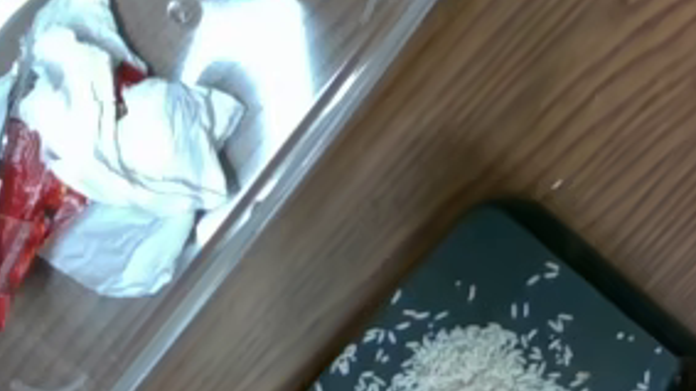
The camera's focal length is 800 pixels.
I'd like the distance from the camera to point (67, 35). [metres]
0.341 m.
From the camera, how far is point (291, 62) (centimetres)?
38.0 cm.
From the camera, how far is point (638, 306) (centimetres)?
39.1 cm.
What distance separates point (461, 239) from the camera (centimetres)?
38.5 cm.
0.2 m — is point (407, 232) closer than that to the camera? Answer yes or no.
No.
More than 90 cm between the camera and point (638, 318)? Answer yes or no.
No.
